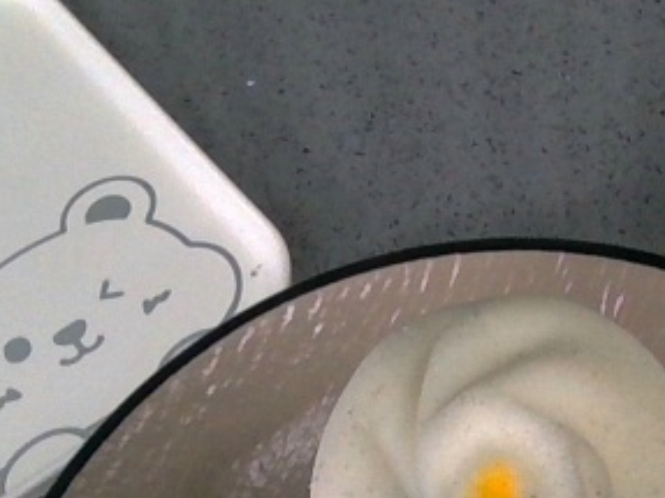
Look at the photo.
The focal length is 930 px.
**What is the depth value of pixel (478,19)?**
39.0 cm

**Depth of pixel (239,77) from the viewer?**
39.6 cm

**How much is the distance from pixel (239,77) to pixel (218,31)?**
3.5 cm

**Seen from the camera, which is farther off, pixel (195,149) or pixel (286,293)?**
pixel (195,149)

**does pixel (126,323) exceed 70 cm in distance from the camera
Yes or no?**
no

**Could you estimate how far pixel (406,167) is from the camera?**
34.4 cm

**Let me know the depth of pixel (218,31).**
41.9 cm

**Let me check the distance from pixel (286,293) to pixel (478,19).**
19.6 cm

